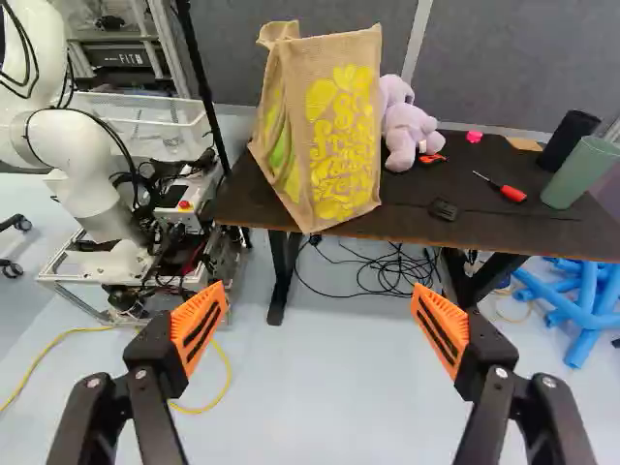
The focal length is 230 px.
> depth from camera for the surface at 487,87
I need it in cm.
81.2 cm.
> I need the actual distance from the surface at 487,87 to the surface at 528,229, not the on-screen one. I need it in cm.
60.1 cm.
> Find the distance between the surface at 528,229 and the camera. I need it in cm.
53.8 cm.
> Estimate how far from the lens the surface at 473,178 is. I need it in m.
0.671 m.
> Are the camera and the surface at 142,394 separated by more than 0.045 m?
Yes.
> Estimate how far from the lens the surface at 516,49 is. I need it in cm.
72.5 cm.
